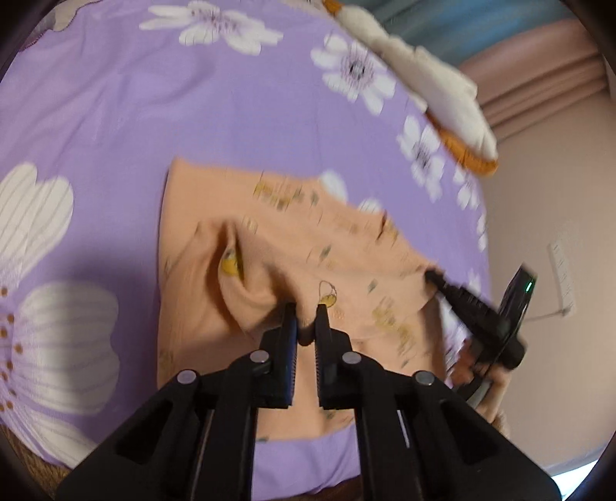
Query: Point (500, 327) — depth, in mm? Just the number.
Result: 184
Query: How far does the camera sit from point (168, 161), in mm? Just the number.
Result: 145
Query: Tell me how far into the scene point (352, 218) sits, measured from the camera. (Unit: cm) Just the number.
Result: 26
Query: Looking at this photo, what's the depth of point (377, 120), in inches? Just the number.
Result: 18
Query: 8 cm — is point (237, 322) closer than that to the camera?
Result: No
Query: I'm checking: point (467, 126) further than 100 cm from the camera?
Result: No
